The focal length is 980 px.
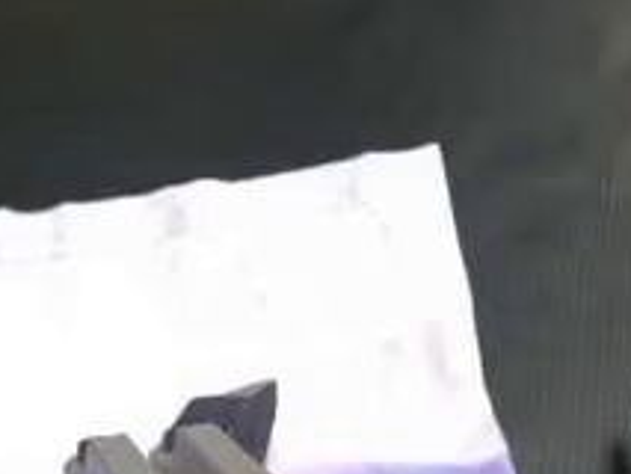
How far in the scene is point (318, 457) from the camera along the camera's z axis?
24.6 centimetres

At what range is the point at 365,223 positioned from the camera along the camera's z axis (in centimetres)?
29.9

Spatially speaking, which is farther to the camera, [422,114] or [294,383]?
[422,114]

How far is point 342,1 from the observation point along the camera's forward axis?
0.385 meters

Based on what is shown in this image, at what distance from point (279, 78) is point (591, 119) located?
11.4cm

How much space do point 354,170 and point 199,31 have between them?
109mm

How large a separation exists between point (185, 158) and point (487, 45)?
11.6 cm

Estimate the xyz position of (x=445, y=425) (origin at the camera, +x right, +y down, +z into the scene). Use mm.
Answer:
(33, 47, 247)

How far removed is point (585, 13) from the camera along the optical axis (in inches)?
13.97

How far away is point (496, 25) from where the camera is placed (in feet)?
1.174

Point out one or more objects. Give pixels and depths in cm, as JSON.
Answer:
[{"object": "sleeve", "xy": [247, 303], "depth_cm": 28.6}]

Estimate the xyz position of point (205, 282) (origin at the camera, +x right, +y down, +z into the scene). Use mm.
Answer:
(-31, 13, 293)

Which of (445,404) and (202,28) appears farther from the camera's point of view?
(202,28)

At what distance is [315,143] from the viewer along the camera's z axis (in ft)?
1.084

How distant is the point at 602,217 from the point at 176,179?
0.139 meters

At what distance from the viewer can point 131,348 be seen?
0.921 ft

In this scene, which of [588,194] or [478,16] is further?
[478,16]

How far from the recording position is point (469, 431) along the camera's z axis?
0.244 metres
